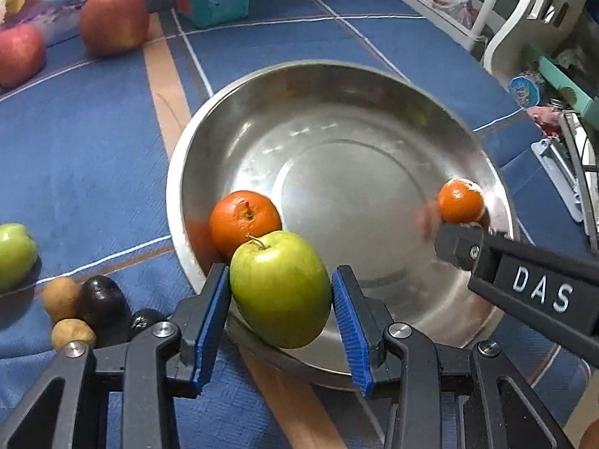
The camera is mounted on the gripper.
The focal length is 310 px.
With x increasing rightward, is the step dx from the image centre to the blue checked cloth at [66, 156] positive?
no
Once the photo is flipped top to bottom, which side of the frame holds the blue checked cloth at [66, 156], left or right?
left
